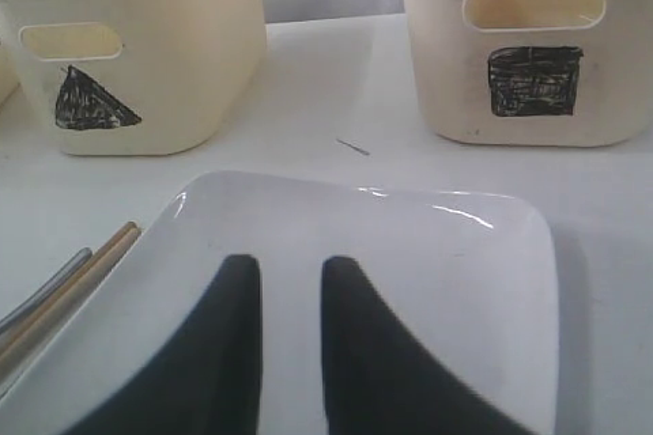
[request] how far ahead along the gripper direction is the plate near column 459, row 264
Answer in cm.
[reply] 24.0
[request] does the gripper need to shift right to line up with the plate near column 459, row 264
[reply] yes
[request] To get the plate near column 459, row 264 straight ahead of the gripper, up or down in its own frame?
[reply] down
